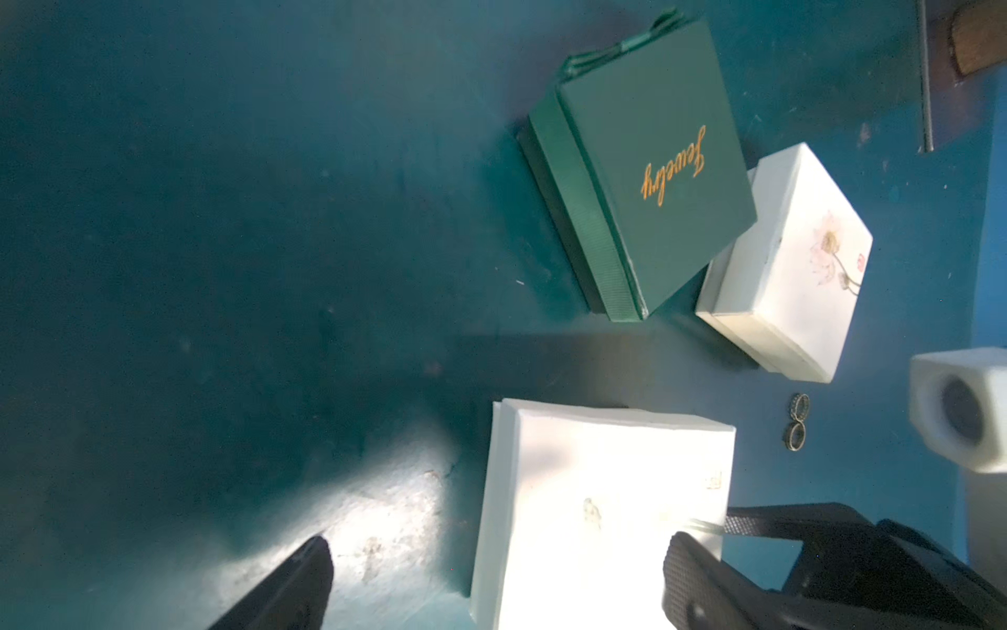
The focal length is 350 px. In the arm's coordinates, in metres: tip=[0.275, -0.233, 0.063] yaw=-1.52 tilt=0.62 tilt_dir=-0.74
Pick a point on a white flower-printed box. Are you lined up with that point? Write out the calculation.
White flower-printed box: at (791, 261)
Going straight down, the gripper lands at: (441, 465)
Error right in the picture ≈ 0.165 m
Error up in the picture ≈ 0.079 m
Picture right, in the arm's axes = (cos(yaw), sin(yaw)) = (cos(-1.52), sin(-1.52)) = (0.051, -0.999)
Picture up, in the arm's axes = (-sin(yaw), cos(yaw)) = (0.999, 0.051)
Move = error right × picture right + error up × picture up = 0.165 × (0.051, -0.999) + 0.079 × (0.999, 0.051) = (0.087, -0.161) m
Goal = tip + move = (0.275, -0.233) + (0.087, -0.161) = (0.362, -0.394) m
Distance to move = √(0.087² + (-0.161)²) = 0.183 m
Lined up (within 0.02 m)? 0.183 ≥ 0.02, so no
